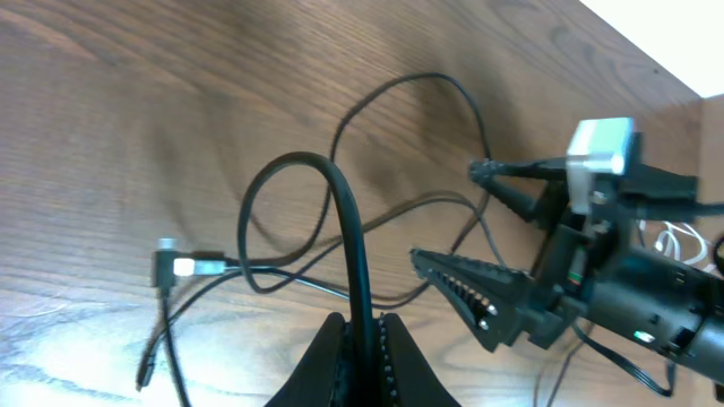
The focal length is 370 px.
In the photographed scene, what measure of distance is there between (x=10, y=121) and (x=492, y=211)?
18.98 inches

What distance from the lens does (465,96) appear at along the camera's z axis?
468 mm

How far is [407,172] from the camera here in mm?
420

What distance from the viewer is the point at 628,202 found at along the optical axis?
0.174m

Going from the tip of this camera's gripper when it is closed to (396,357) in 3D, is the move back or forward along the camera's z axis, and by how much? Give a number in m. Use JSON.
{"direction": "back", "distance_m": 0.025}

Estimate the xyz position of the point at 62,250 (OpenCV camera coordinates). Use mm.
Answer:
(-221, 34, 266)

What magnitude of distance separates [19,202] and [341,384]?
0.988ft

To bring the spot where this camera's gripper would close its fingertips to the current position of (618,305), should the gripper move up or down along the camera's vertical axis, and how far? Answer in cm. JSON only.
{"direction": "down", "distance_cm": 2.5}

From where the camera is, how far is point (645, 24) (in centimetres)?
64.4

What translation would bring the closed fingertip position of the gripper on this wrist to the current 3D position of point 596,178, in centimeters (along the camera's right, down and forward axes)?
(11.4, -4.6, 8.3)

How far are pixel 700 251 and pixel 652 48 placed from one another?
45.9 cm

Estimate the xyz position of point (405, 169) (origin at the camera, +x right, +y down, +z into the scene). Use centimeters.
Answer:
(4.7, -4.0, 41.9)

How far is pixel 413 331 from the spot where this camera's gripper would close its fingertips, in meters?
0.346

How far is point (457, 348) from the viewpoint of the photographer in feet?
1.476

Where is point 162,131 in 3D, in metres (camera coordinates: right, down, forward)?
(-0.166, -0.059, 0.299)

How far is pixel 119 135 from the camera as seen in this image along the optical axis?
28.5cm

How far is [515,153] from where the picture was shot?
0.513 m

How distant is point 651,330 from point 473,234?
264 millimetres

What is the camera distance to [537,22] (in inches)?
21.62

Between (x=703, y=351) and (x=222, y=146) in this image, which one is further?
(x=222, y=146)

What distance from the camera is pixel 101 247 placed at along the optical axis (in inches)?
10.91

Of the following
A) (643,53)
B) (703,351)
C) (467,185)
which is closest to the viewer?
(703,351)

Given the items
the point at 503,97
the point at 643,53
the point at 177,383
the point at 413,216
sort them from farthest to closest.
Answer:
the point at 643,53
the point at 503,97
the point at 413,216
the point at 177,383

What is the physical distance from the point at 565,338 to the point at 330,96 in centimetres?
50.0

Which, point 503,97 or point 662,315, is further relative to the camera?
point 503,97

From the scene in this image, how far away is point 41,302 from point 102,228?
0.062 meters

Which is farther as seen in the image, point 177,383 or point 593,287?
point 177,383
